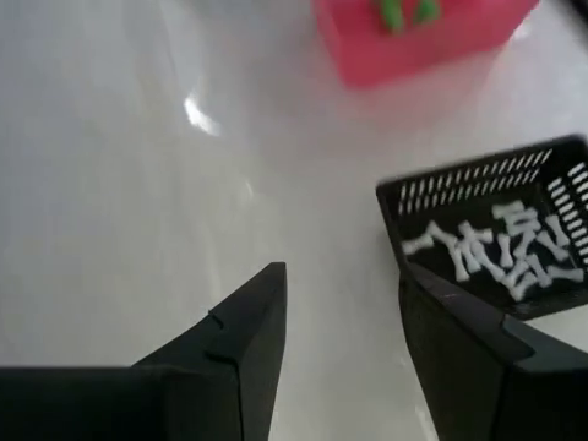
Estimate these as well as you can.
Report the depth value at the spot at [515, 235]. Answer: approx. 0.296 m
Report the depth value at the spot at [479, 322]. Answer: approx. 0.071 m
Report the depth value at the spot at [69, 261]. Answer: approx. 0.334 m
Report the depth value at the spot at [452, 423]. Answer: approx. 0.077 m
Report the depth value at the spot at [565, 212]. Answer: approx. 0.292 m
